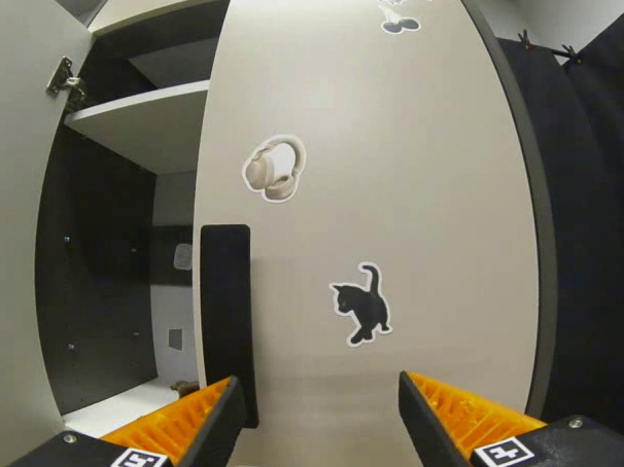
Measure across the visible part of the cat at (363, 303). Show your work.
Actual size ≈ 3.6 cm
Edges: (334, 310), (385, 299)
Size in pixels = sqrt((385 - 334)^2 + (310 - 299)^2) = 52 px
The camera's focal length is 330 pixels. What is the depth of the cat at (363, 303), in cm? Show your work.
Depth = focal length * actual size / size in pixels = 330 * 3.6 / 52 = 22.8 cm
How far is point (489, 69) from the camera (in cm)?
23.2
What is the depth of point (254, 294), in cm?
21.9
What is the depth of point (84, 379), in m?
0.327
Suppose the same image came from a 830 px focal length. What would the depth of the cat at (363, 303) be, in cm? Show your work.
Depth = focal length * actual size / size in pixels = 830 * 3.6 / 52 = 57.5 cm
